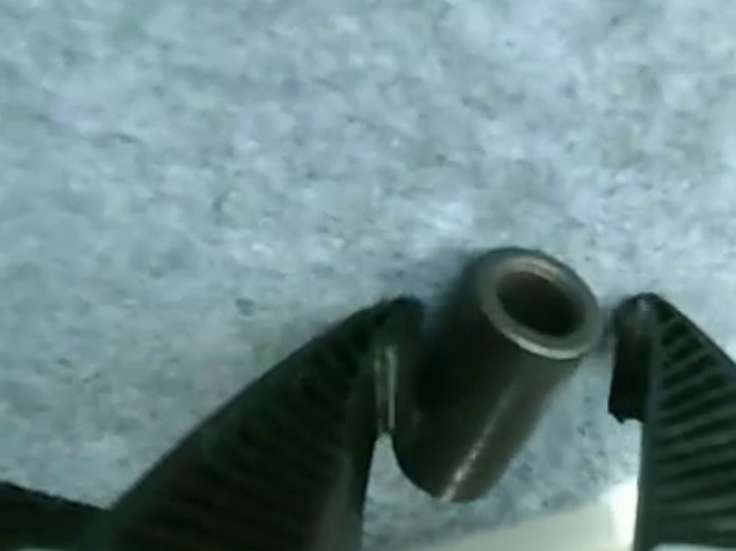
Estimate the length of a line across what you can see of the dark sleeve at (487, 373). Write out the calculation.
Physical size ≈ 2.0 cm
Edge pixels: (420, 323), (544, 415)
Size in the image = sqrt((544 - 420)^2 + (415 - 323)^2) = 154 px
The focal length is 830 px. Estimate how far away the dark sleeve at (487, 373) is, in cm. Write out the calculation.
Distance = focal length * physical size / size in the image = 830 * 2.0 / 154 = 10.8 cm
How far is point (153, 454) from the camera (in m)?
0.124
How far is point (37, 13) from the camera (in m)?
0.079
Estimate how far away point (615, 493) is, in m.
0.141
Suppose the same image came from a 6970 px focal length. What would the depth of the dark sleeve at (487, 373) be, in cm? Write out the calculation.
Distance = focal length * physical size / size in the image = 6970 * 2.0 / 154 = 90.5 cm
